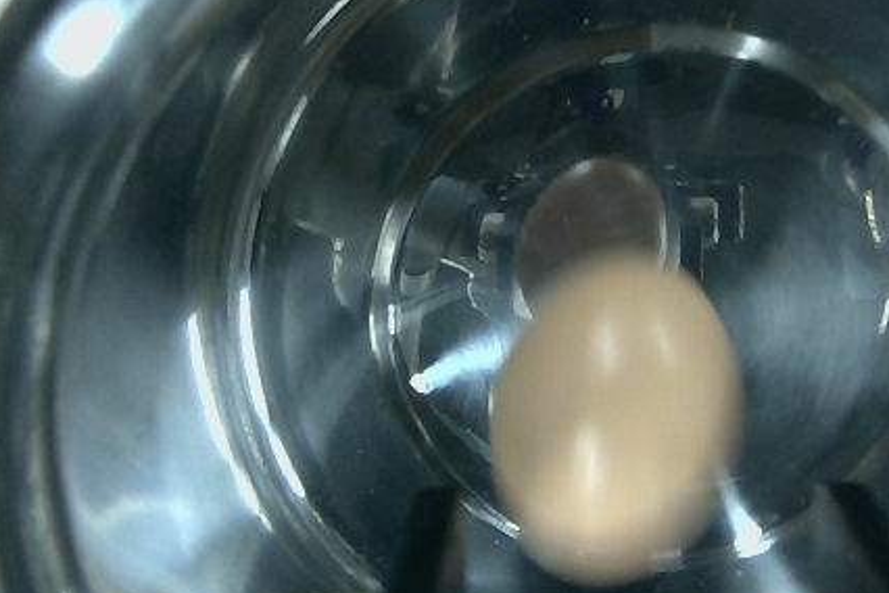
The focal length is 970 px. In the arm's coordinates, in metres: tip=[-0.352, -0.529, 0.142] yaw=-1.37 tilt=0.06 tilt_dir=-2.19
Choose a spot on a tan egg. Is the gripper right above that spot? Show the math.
Tan egg: pixel (620, 391)
Going straight down, the gripper lands at: (631, 507)
Gap right in the picture ~ -0.001 m
Gap up in the picture ~ 0.019 m
Picture right, in the arm's axes = (cos(yaw), sin(yaw)) = (cos(-1.37), sin(-1.37)) = (0.199, -0.980)
Picture up, in the arm's axes = (-sin(yaw), cos(yaw)) = (0.980, 0.199)
Move = gap right * picture right + gap up * picture up = -0.001 * (0.199, -0.980) + 0.019 * (0.980, 0.199) = (0.018, 0.005) m
Target = tip + move = (-0.352, -0.529) + (0.018, 0.005) = (-0.334, -0.524) m
Distance to move = sqrt(0.018**2 + 0.005**2) = 0.019 m
Lined up (within 0.02 m)? 0.019 < 0.02, so yes
